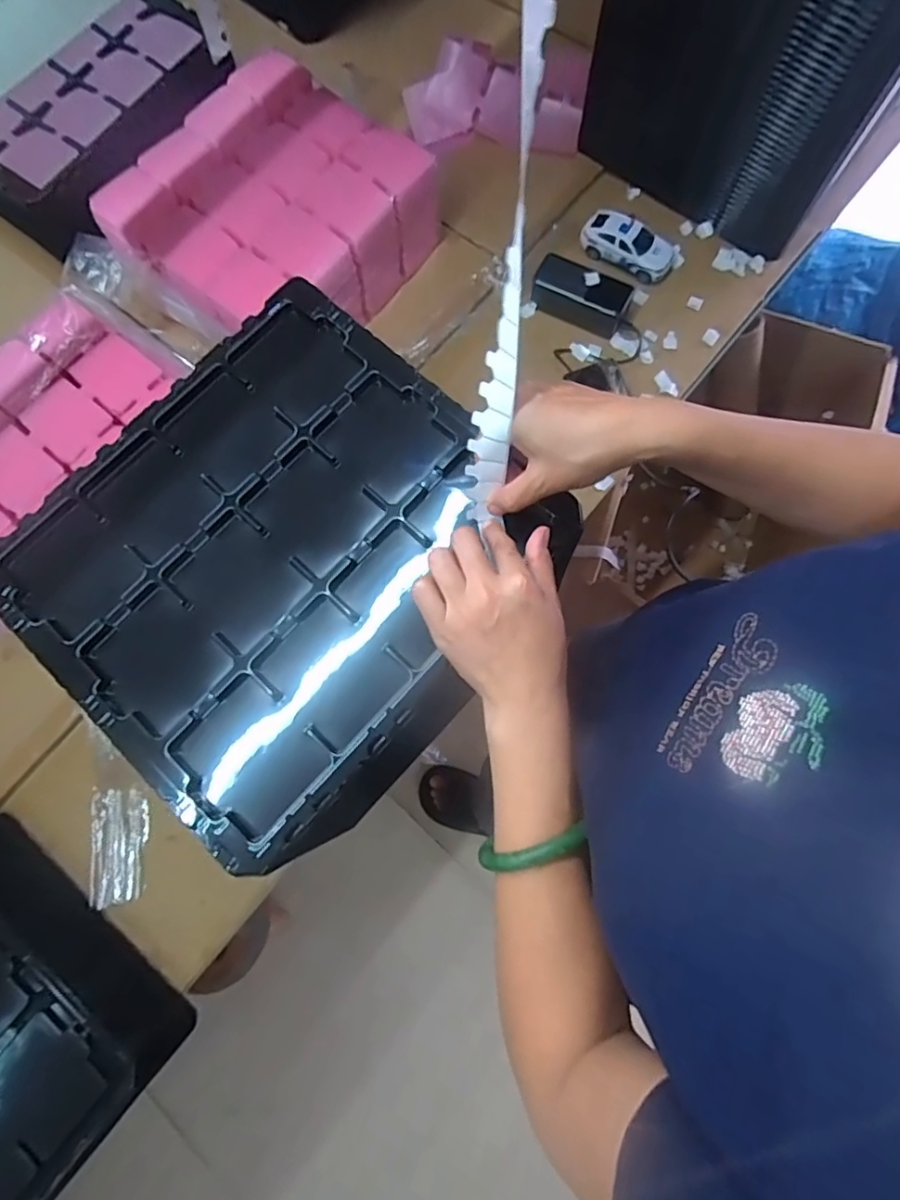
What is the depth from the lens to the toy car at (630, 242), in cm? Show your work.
Edges: (584, 224), (675, 268)
Real size across the view ≈ 13.8 cm
Size in pixels = sqrt((675 - 584)^2 + (268 - 224)^2) = 101 px
Focal length ≈ 590 px
Distance from the camera = focal length * real size / size in pixels = 590 * 13.8 / 101 = 80.6 cm
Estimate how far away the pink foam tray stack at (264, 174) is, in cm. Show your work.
Edges: (168, 134), (396, 294)
Real size across the view ≈ 36.5 cm
Size in pixels = sqrt((396 - 168)^2 + (294 - 134)^2) = 279 px
Distance from the camera = focal length * real size / size in pixels = 590 * 36.5 / 279 = 77.2 cm
